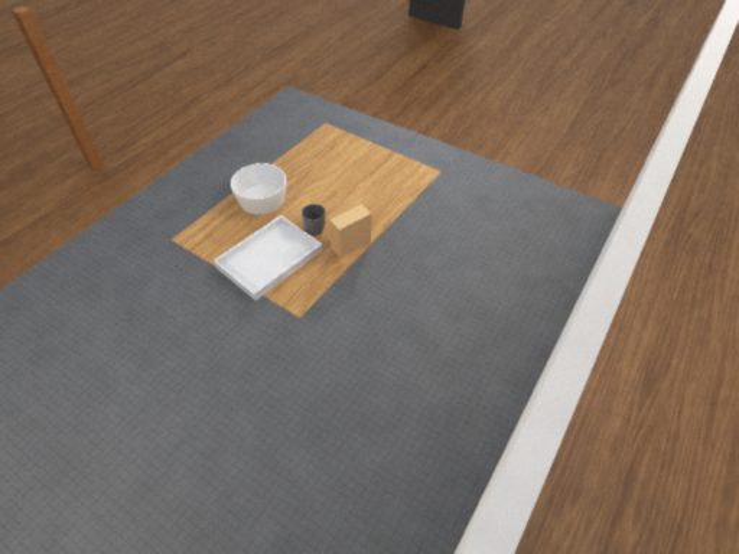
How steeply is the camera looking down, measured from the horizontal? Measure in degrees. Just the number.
50

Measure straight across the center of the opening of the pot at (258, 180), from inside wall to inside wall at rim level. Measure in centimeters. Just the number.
12.6

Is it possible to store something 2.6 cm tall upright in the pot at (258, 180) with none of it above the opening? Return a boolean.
true

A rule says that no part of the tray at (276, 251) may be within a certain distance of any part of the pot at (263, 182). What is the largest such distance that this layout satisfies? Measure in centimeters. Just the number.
3.9

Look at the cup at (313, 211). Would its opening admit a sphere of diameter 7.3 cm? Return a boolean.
false

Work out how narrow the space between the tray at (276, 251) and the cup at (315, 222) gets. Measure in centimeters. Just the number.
1.0

